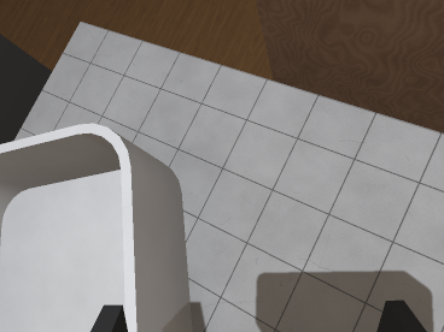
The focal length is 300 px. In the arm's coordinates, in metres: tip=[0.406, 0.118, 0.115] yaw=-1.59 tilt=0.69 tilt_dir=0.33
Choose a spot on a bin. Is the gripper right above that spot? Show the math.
Bin: pixel (52, 279)
Where the gripper would land if it went straight down: (277, 293)
Error right in the image ≈ -0.165 m
Error up in the image ≈ 0.008 m
Image right, in the arm's axes = (cos(yaw), sin(yaw)) = (cos(-1.59), sin(-1.59)) = (-0.019, -1.000)
Image up, in the arm's axes = (-sin(yaw), cos(yaw)) = (1.000, -0.019)
Move = error right × image right + error up × image up = -0.165 × (-0.019, -1.000) + 0.008 × (1.000, -0.019) = (0.011, 0.165) m
New position = tip + move = (0.406, 0.118) + (0.011, 0.165) = (0.417, 0.283) m
Length of the move = √(0.011² + 0.165²) = 0.165 m
Lined up (within 0.02 m)? 0.165 ≥ 0.02, so no
